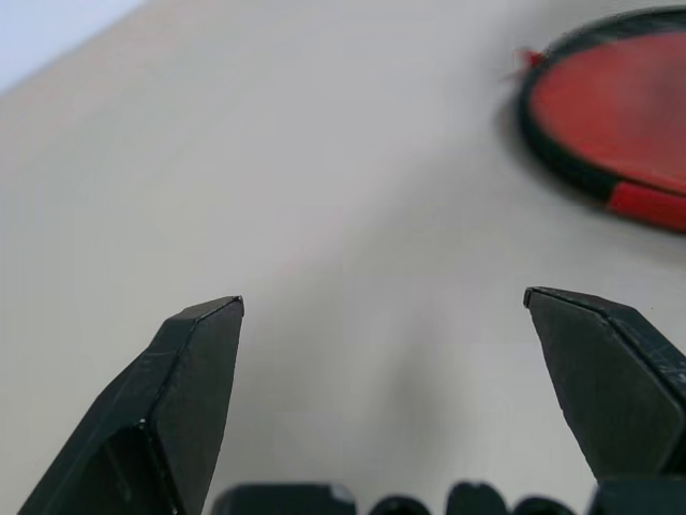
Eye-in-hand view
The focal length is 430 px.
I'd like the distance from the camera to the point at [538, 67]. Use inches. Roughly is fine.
10in
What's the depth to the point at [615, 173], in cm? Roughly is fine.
20cm
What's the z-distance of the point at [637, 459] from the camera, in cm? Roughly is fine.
7cm
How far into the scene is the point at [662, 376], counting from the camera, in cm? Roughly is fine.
6cm
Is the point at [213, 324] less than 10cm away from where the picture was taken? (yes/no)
yes
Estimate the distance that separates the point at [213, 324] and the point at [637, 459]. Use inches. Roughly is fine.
3in
